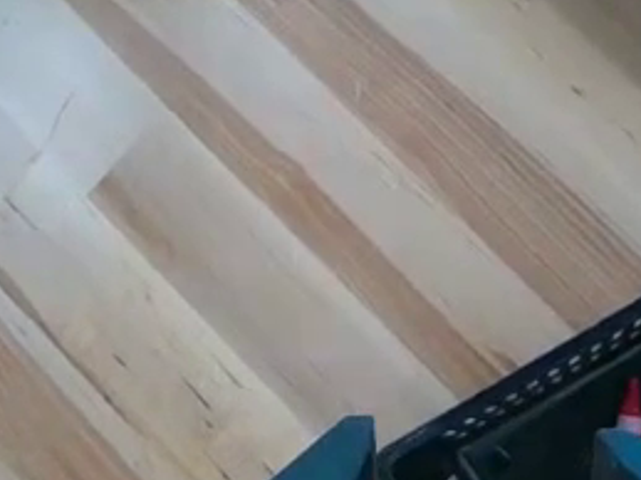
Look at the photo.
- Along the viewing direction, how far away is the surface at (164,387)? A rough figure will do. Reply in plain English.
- 293 millimeters from the camera.
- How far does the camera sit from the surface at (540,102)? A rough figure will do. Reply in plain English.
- The surface at (540,102) sits about 270 millimeters away.
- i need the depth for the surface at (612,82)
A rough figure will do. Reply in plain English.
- Around 265 millimeters.
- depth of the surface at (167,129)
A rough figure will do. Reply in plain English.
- 301 millimeters.
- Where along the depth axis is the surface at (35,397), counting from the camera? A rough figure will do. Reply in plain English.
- That's 304 millimeters.
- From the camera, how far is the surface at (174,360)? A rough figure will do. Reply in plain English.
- The depth is 293 millimeters.
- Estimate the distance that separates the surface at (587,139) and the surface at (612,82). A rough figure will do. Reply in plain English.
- Straight line: 21 millimeters.
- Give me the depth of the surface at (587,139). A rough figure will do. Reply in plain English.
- It's about 265 millimeters away.
